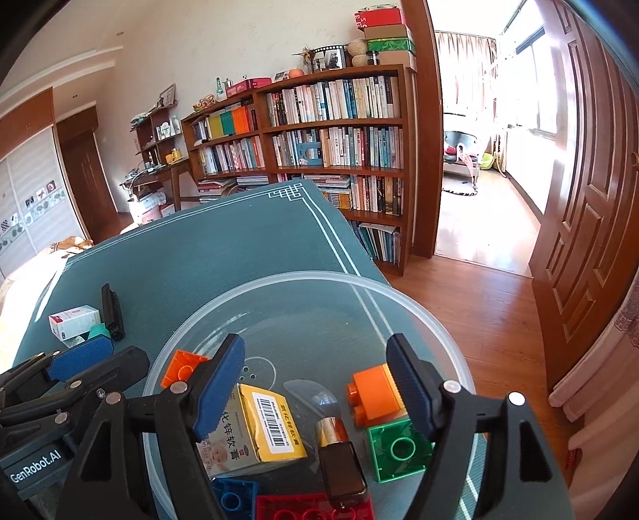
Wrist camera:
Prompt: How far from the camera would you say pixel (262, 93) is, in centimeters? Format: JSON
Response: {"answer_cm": 107.6}

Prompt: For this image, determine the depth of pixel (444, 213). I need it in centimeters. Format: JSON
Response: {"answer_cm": 195.6}

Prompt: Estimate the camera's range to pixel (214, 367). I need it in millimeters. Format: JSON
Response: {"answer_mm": 81}

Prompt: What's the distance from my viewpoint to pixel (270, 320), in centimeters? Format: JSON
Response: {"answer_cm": 20.7}

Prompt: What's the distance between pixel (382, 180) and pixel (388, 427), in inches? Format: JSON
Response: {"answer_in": 47.7}

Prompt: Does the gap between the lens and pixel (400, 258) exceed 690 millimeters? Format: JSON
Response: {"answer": true}

